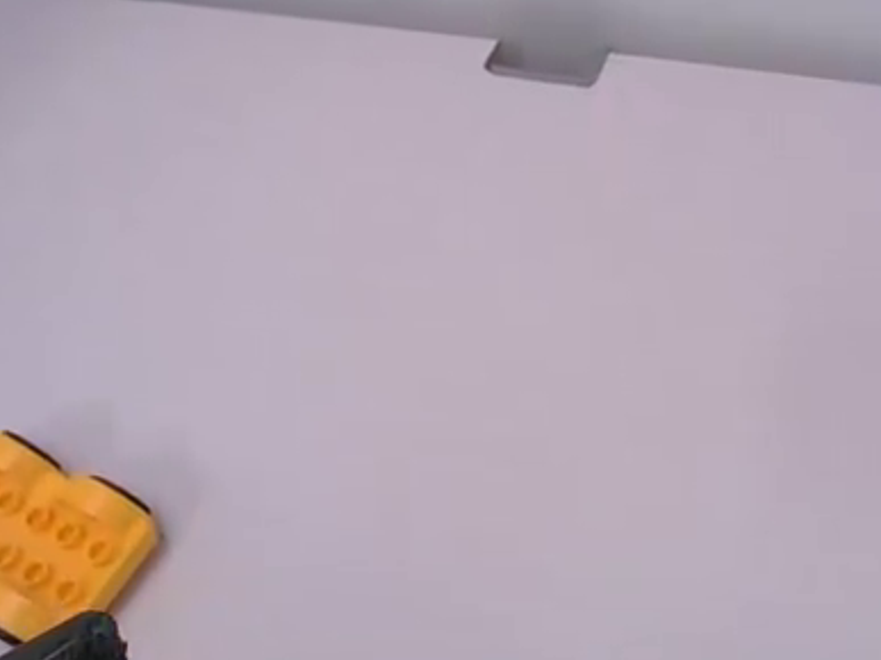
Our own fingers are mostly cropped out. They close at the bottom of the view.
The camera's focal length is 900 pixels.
What's the distance between the gripper's fingertips and the block at x=26, y=542?
(A) 29.4 centimeters
(B) 14.7 centimeters
(A)
